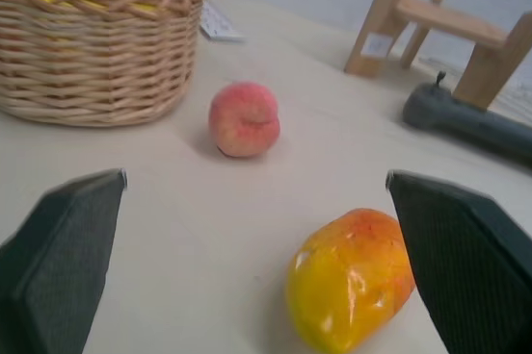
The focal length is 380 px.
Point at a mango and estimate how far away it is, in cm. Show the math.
Location: (351, 281)
Opposite edges: (313, 234), (384, 323)
Span in pixels = √((384 − 313)² + (323 − 234)²) = 114 px
Actual span ≈ 5.6 cm
Depth = focal length × actual span ÷ span in pixels = 380 × 5.6 ÷ 114 = 18.7 cm
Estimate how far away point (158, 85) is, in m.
0.314
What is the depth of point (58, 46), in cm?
25.9
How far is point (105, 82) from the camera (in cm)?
28.3
